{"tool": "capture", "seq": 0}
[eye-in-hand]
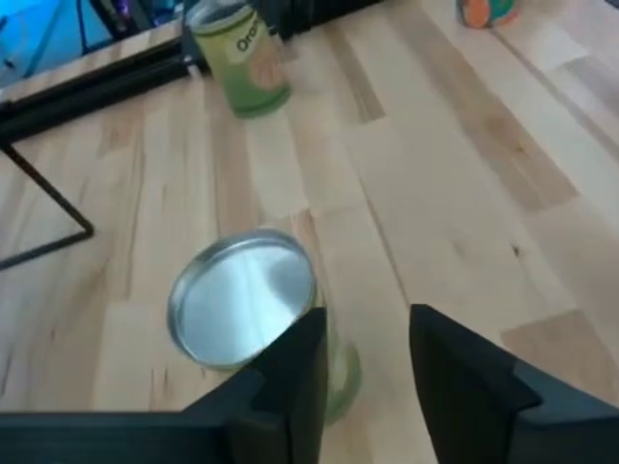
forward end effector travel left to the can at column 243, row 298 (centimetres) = 7.1
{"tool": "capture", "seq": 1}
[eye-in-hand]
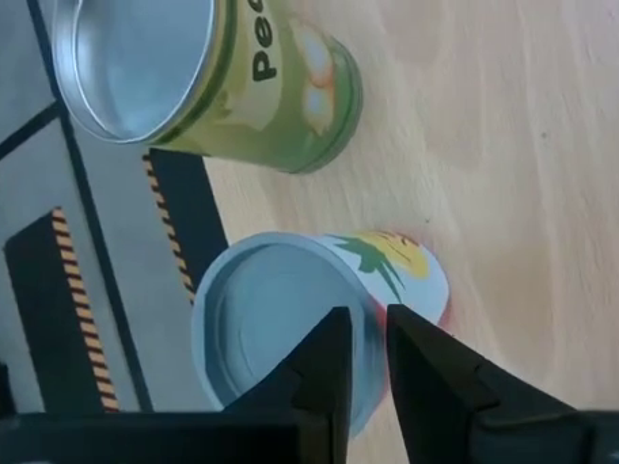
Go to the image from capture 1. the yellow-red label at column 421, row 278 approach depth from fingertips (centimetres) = 4.7
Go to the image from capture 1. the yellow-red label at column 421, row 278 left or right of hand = right
